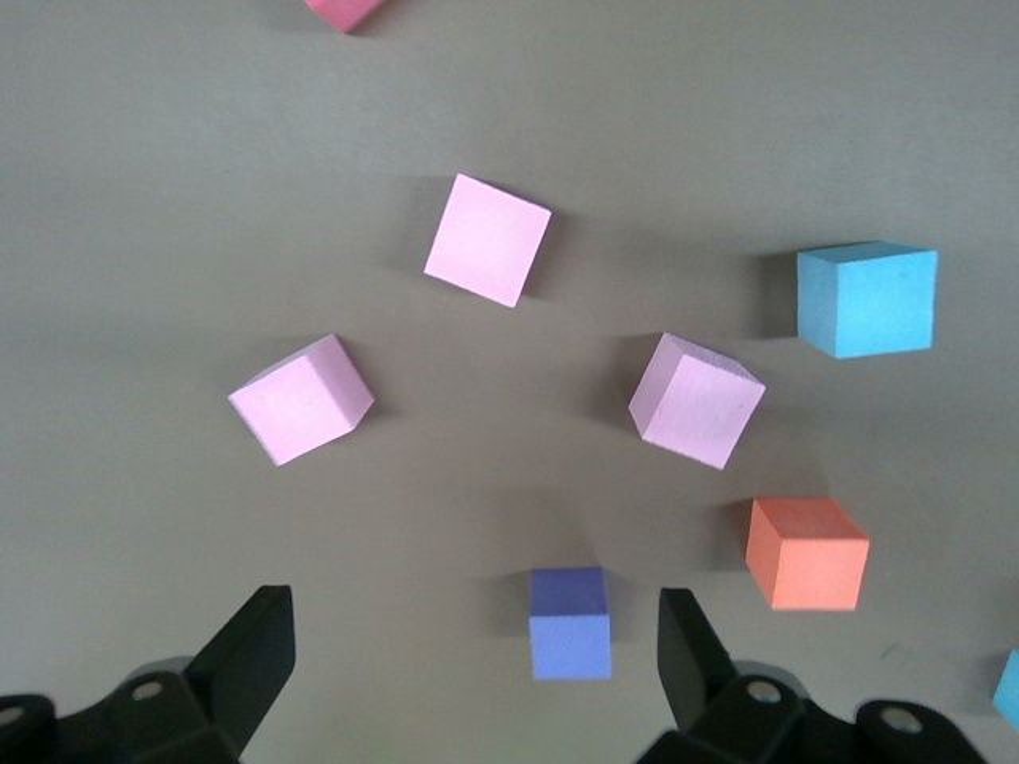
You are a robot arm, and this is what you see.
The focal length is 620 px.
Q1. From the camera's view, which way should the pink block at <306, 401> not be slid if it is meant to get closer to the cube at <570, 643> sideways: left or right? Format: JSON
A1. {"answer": "left"}

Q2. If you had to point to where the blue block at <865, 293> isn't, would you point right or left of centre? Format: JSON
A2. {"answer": "left"}

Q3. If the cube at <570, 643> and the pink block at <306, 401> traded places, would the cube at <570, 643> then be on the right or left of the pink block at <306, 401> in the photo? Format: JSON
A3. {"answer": "left"}

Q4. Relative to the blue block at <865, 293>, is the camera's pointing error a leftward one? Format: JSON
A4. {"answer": "yes"}

